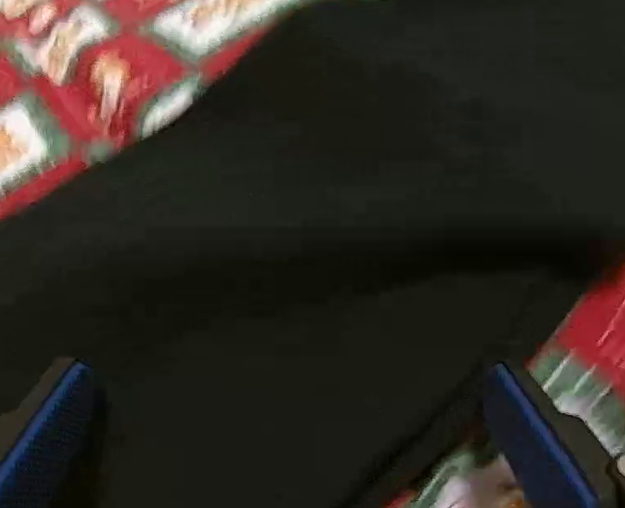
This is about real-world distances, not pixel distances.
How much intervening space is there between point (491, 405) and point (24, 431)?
100 mm

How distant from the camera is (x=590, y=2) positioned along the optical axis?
186 mm

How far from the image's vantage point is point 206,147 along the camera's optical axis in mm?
160

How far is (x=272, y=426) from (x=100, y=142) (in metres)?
0.162

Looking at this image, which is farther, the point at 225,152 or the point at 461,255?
the point at 225,152

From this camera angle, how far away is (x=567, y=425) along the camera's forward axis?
3.24 inches

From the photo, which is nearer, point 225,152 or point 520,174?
point 520,174

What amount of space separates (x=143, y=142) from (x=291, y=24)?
7.4 cm

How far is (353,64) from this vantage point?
16.1 centimetres

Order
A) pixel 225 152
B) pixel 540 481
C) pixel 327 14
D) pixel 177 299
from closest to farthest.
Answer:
pixel 540 481 < pixel 177 299 < pixel 225 152 < pixel 327 14

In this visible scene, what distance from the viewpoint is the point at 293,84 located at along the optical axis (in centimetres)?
16.6

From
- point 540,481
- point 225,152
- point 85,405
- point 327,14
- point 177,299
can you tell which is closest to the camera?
point 540,481

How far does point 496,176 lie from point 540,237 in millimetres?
22

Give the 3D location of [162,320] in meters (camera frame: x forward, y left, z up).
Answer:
(0.123, 0.038, -0.017)

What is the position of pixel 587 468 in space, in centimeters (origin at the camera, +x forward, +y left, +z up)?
(6.9, -4.7, -3.7)

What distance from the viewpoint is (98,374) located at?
0.117 m

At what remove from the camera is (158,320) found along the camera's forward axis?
0.405 ft

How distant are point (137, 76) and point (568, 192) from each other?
0.684 ft

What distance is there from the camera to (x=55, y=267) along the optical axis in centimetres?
12.8

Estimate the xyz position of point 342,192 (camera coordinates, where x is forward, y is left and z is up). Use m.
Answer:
(0.136, -0.008, 0.017)

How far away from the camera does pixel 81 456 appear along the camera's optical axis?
0.103 m

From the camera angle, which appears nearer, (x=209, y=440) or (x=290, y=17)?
(x=209, y=440)

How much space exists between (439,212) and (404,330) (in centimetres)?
3.2
